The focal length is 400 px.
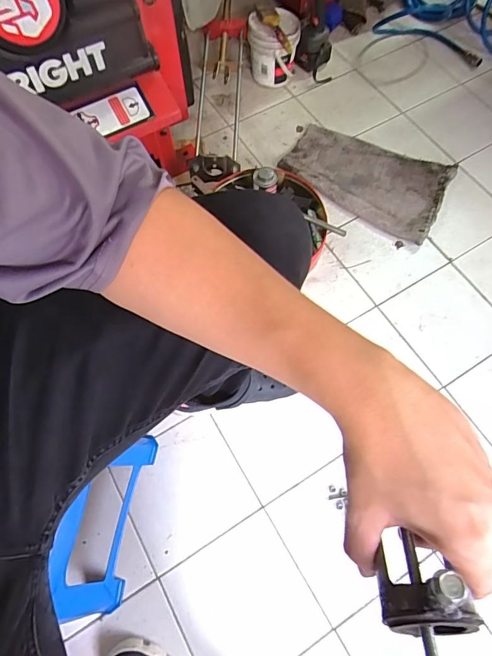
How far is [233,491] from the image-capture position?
691 mm

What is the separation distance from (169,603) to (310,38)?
4.154ft

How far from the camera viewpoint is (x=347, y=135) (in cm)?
100.4

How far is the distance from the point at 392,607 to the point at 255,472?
509 millimetres

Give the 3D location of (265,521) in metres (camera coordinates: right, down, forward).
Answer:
(0.033, 0.321, 0.669)

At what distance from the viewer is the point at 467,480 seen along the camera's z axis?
0.20 meters

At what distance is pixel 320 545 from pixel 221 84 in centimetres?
107.2

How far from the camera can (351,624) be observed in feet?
2.01

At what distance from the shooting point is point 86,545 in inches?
25.88

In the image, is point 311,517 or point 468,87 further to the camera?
point 468,87

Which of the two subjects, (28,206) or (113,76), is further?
(113,76)

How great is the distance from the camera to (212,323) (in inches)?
9.59

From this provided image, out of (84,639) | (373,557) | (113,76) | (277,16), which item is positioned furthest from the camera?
(277,16)

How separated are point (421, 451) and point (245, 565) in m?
0.55

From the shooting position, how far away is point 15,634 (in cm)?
30.1

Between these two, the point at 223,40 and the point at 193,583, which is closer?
the point at 193,583

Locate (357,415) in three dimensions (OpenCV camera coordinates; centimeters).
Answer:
(5.9, 4.6, 21.3)

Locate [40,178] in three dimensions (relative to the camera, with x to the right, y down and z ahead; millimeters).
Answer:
(-105, -76, 206)

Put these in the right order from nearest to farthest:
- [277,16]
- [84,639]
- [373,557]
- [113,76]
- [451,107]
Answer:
1. [373,557]
2. [84,639]
3. [113,76]
4. [277,16]
5. [451,107]

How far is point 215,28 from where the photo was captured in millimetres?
992

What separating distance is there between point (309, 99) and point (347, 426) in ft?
3.56

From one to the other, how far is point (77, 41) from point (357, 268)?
24.84 inches

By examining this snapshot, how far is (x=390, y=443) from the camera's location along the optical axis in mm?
207
